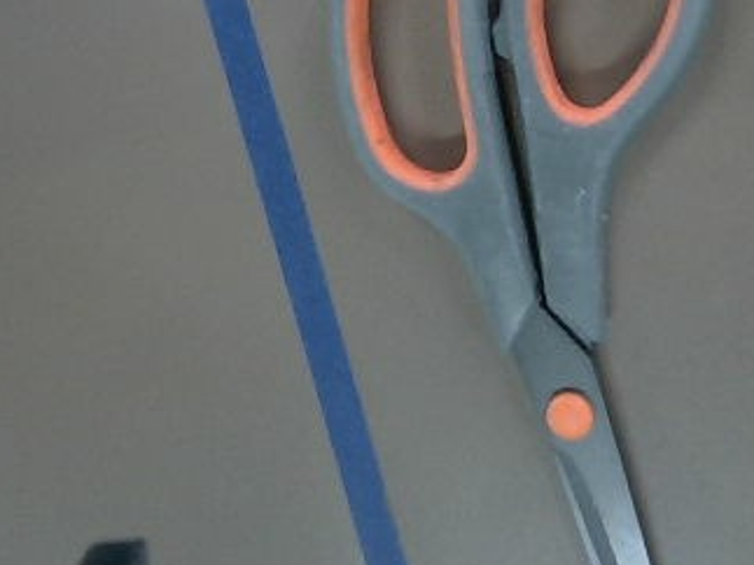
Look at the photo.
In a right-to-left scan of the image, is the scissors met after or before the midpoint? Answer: before
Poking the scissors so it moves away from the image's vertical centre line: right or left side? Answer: left
